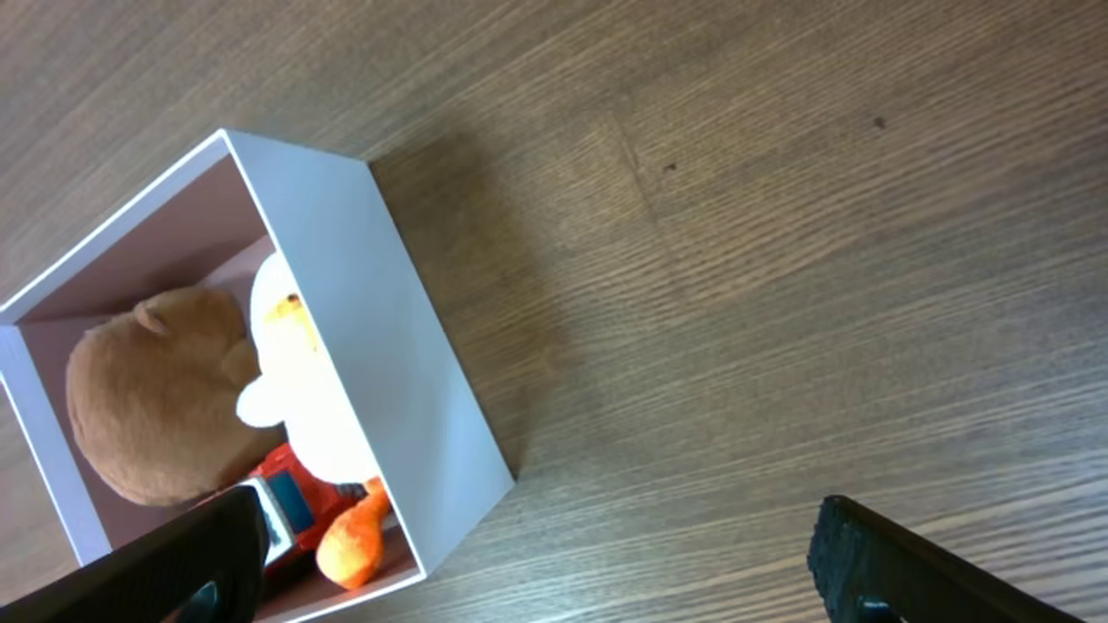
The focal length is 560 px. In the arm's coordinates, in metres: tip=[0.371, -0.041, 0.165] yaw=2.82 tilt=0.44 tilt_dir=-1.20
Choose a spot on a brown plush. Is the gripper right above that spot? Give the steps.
Brown plush: at (163, 364)
Spot straight below the gripper: (661, 349)
Gap right in the picture ≈ -0.237 m
Gap up in the picture ≈ -0.012 m
Picture right, in the arm's axes = (cos(yaw), sin(yaw)) = (cos(2.82), sin(2.82)) = (-0.949, 0.316)
Picture up, in the arm's axes = (-sin(yaw), cos(yaw)) = (-0.316, -0.949)
Move = gap right * picture right + gap up * picture up = -0.237 * (-0.949, 0.316) + (-0.012) * (-0.316, -0.949) = (0.229, -0.064) m
Goal = tip + move = (0.371, -0.041) + (0.229, -0.064) = (0.600, -0.105) m
Distance to move = sqrt(0.229^2 + (-0.064)^2) = 0.238 m
Lined up (within 0.02 m)? 0.238 >= 0.02, so no
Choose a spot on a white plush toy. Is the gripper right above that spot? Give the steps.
White plush toy: at (289, 397)
Spot straight below the gripper: (661, 349)
Gap right in the picture ≈ -0.160 m
Gap up in the picture ≈ -0.022 m
Picture right, in the arm's axes = (cos(yaw), sin(yaw)) = (cos(2.82), sin(2.82)) = (-0.949, 0.316)
Picture up, in the arm's axes = (-sin(yaw), cos(yaw)) = (-0.316, -0.949)
Move = gap right * picture right + gap up * picture up = -0.160 * (-0.949, 0.316) + (-0.022) * (-0.316, -0.949) = (0.159, -0.030) m
Goal = tip + move = (0.371, -0.041) + (0.159, -0.030) = (0.530, -0.071) m
Distance to move = sqrt(0.159^2 + (-0.030)^2) = 0.162 m
Lined up (within 0.02 m)? 0.162 >= 0.02, so no
